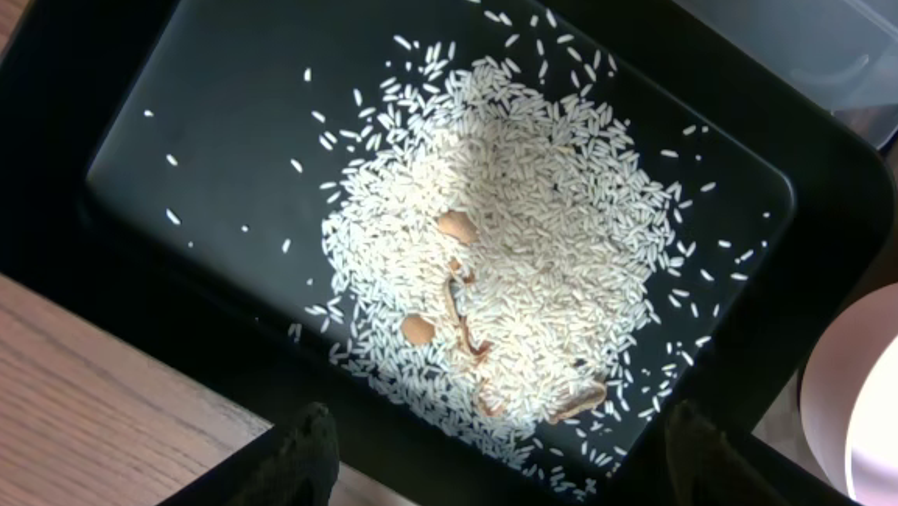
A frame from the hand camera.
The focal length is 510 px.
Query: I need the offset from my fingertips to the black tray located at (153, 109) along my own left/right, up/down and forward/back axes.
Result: left by 132 mm, then up by 36 mm, then forward by 125 mm
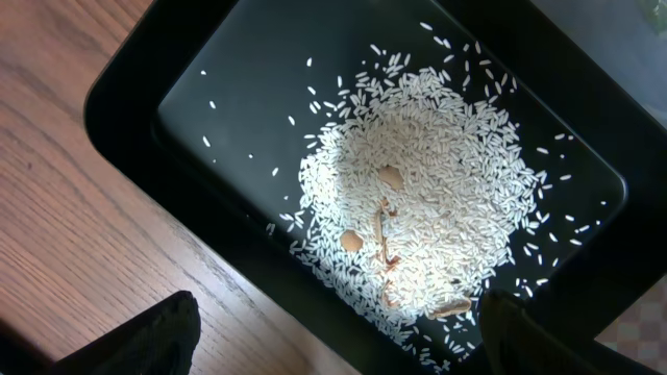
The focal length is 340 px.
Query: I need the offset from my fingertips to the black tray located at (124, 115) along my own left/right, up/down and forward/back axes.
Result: left by 117 mm, then up by 27 mm, then forward by 114 mm
